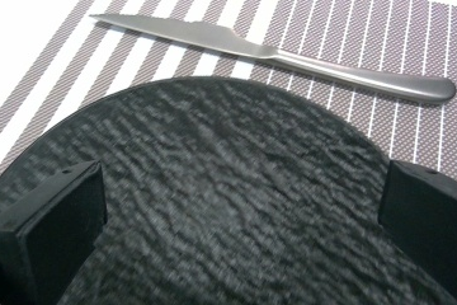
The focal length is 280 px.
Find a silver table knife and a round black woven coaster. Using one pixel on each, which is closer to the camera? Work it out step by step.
Silver table knife: at (422, 89), depth ≈ 15.9 cm
Round black woven coaster: at (244, 176), depth ≈ 13.4 cm
Comparison: 13.4 < 15.9
Answer: round black woven coaster
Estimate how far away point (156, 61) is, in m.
0.176
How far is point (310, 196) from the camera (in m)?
0.128
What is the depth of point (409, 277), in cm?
11.3
